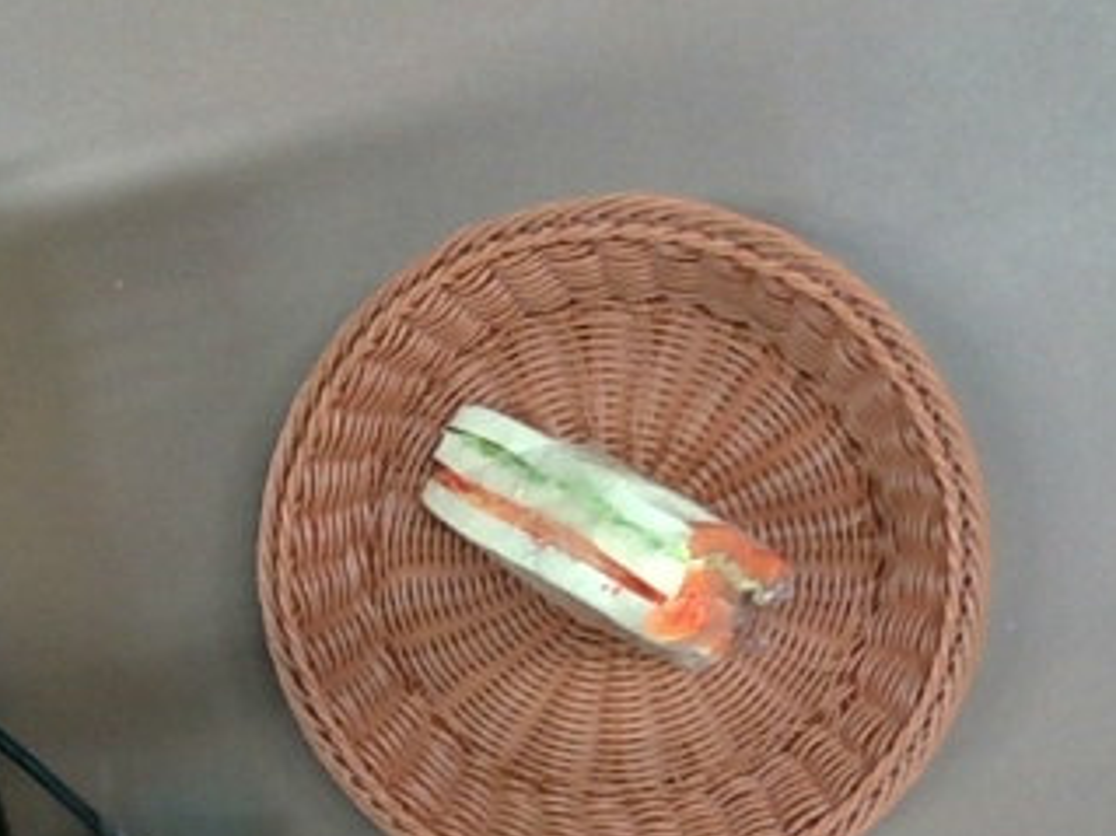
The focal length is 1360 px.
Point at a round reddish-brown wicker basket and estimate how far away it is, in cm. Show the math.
Location: (568, 771)
Endpoints: (369, 302), (881, 814)
Size in the image = √((881 − 369)² + (814 − 302)²) = 724 px
True size ≈ 29.1 cm
Distance = focal length × true size ÷ size in the image = 1360 × 29.1 ÷ 724 = 54.7 cm
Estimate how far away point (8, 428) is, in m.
0.612
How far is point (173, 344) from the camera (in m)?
0.599
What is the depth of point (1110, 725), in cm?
59.4
